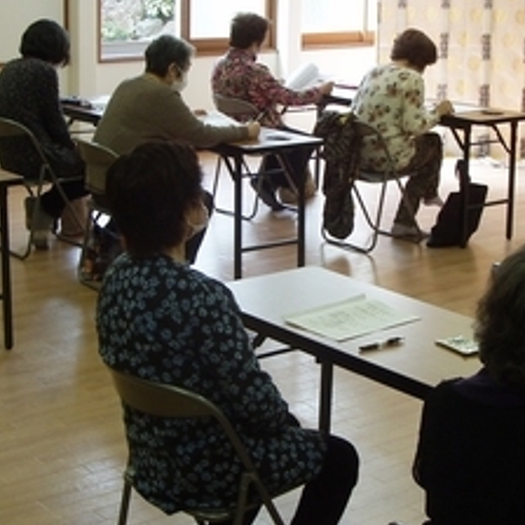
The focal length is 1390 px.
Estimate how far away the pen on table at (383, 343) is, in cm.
346.5
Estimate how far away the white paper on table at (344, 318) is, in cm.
364.9
